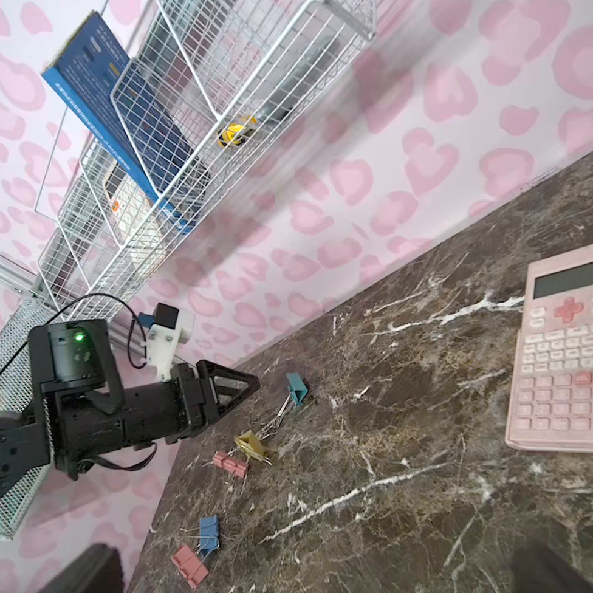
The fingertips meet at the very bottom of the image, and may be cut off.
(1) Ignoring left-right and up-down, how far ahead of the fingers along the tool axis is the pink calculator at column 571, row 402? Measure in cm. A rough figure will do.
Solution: 18 centimetres.
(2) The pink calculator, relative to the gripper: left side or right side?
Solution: Right.
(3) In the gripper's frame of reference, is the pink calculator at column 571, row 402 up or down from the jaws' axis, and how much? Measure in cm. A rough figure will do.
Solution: Down by 8 centimetres.
